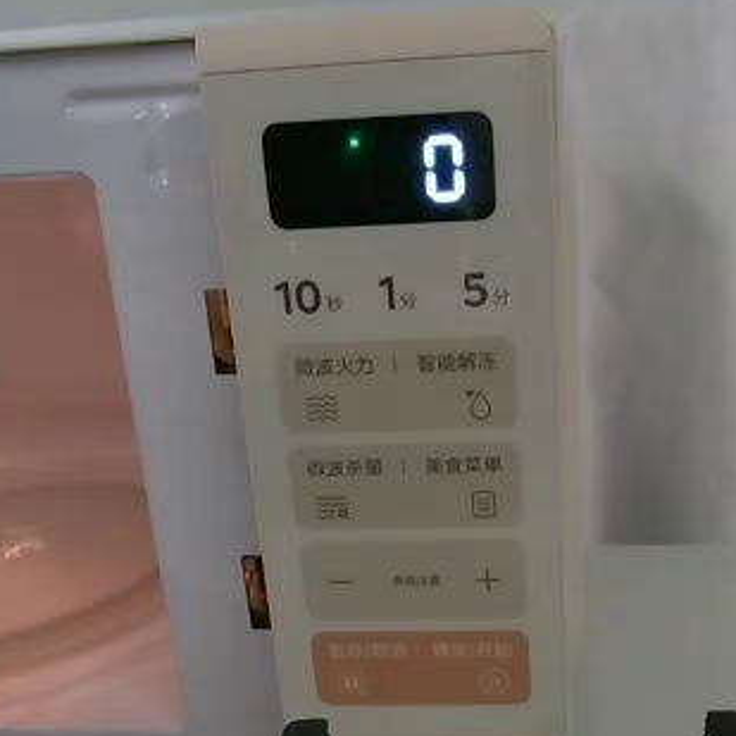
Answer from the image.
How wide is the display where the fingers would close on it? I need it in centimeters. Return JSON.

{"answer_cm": 2.4}

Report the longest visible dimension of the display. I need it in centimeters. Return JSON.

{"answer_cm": 5.3}

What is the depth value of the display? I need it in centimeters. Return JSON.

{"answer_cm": 21.4}

